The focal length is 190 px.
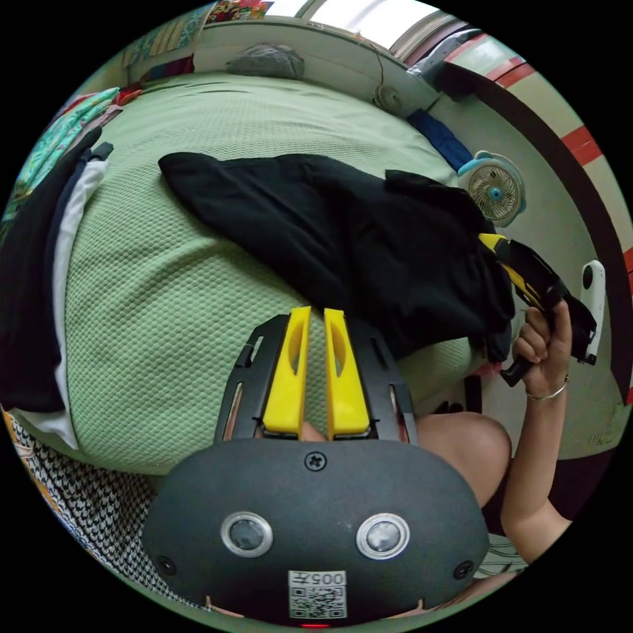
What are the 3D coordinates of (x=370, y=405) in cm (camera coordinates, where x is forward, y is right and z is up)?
(7.0, 2.1, -3.5)

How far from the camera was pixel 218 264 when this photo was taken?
0.169 meters

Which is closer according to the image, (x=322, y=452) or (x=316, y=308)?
(x=322, y=452)

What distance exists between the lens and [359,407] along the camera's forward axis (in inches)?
2.73

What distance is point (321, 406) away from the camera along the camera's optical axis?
7.21 inches

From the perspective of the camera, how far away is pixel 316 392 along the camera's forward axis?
182 millimetres

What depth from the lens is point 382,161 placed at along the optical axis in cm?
33.4

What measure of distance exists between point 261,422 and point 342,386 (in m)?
0.037

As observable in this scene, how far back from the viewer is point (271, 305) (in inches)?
7.10

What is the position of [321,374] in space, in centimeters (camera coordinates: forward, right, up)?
(18.5, 0.3, -5.4)

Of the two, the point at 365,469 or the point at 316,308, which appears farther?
the point at 316,308

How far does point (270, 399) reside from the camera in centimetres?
7.2

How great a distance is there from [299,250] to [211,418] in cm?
18.7

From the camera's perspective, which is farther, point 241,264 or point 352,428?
point 241,264

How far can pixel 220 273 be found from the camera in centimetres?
16.8

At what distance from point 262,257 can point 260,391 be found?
149mm

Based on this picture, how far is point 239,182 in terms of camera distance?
0.174 m

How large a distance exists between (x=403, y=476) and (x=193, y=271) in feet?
0.709

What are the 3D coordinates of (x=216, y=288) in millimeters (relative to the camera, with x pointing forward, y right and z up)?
(165, -100, 33)

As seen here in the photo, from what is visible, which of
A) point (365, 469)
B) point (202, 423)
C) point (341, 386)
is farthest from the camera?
point (202, 423)

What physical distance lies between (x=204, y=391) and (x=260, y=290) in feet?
0.373

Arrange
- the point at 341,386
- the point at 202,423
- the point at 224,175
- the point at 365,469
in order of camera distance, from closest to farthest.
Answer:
the point at 365,469 → the point at 341,386 → the point at 202,423 → the point at 224,175

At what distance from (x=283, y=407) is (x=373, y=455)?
3.9cm
